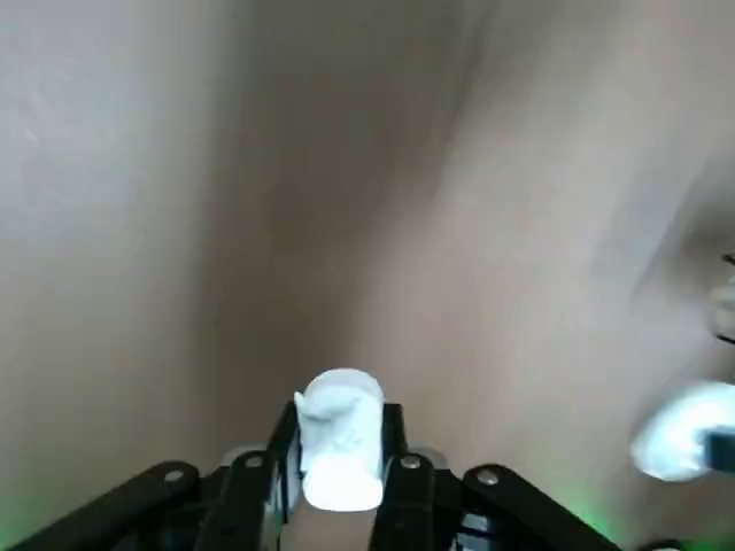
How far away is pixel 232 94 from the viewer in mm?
300

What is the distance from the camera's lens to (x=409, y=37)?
0.307 m

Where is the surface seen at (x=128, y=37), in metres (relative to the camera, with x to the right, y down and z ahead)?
(-0.150, -0.152, 0.275)

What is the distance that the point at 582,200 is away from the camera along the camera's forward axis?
391 millimetres

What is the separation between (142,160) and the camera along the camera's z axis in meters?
0.306

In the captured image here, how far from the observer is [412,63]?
12.39 inches

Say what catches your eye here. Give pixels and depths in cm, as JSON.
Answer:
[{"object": "modeling clay sample", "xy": [342, 441], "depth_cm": 13.6}]

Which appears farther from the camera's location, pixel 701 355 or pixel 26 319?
pixel 701 355

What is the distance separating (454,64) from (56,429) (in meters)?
0.444

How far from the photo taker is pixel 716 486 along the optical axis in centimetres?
64.9

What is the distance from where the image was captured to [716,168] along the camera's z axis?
405 mm

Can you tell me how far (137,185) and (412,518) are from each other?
1.010ft

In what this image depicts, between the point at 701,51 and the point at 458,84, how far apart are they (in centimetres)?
20.5

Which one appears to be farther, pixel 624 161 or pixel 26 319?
pixel 624 161

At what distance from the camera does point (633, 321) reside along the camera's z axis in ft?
1.537

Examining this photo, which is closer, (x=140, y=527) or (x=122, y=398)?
(x=140, y=527)

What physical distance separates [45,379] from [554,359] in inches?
18.59

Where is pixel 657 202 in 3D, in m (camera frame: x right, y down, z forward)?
(0.266, -0.073, 0.408)
